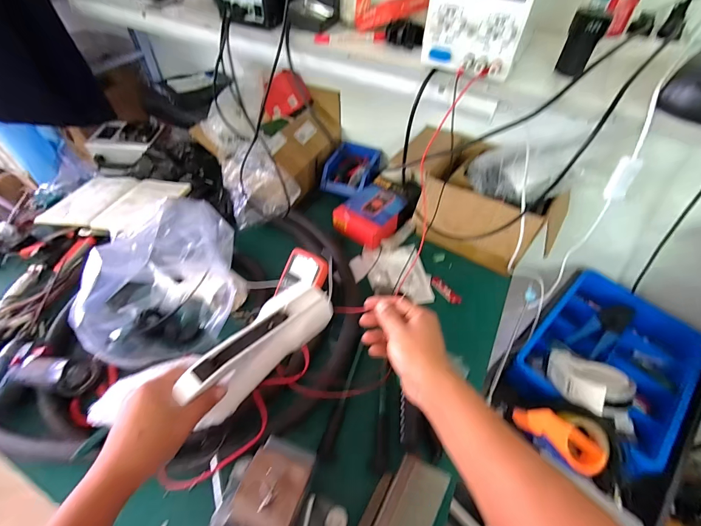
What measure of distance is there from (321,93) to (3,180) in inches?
73.56

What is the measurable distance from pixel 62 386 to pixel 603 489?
964 mm

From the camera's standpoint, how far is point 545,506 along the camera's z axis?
26.6cm

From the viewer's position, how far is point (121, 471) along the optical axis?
300 millimetres

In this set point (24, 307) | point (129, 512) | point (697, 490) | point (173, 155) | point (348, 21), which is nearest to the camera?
point (129, 512)

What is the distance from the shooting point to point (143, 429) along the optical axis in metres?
0.323

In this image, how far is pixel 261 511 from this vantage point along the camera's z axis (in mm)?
400

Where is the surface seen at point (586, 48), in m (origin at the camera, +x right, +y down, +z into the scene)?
(0.332, -0.301, 0.479)

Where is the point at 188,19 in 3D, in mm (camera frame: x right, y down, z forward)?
(-327, -493, 688)

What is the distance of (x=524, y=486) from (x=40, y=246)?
0.996 metres

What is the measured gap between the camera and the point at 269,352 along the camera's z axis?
17.73 inches

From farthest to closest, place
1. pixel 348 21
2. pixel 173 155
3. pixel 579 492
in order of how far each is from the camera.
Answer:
pixel 173 155
pixel 348 21
pixel 579 492

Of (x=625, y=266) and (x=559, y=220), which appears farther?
(x=625, y=266)

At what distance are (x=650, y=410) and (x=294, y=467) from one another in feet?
2.596

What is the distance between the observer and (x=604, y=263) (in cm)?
93.5

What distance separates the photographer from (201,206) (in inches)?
27.92

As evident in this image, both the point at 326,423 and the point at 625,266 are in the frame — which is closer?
the point at 326,423

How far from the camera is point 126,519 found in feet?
1.536

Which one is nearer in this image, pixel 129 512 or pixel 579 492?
pixel 579 492

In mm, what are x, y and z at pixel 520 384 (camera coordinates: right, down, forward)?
(375, 268, 749)

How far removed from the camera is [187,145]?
0.935m

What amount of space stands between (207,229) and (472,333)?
58.8 centimetres

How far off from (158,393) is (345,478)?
339mm
